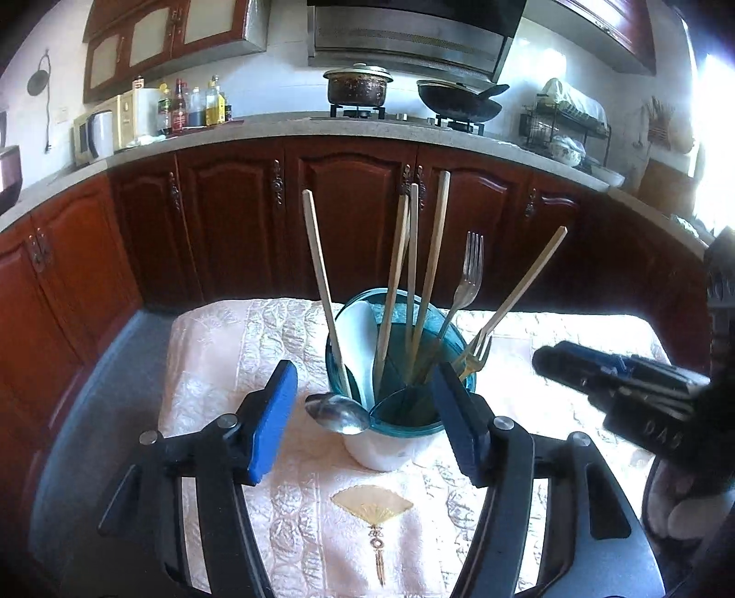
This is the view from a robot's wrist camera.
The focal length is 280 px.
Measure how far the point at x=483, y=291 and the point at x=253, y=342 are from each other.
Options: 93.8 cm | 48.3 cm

93.8 cm

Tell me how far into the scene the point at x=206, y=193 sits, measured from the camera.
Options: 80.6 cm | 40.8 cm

80.6 cm

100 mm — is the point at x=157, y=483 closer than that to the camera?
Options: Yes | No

Yes

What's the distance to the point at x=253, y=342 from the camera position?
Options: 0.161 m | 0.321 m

0.321 m

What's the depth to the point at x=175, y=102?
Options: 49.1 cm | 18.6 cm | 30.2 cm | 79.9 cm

79.9 cm

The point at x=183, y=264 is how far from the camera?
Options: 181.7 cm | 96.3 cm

96.3 cm

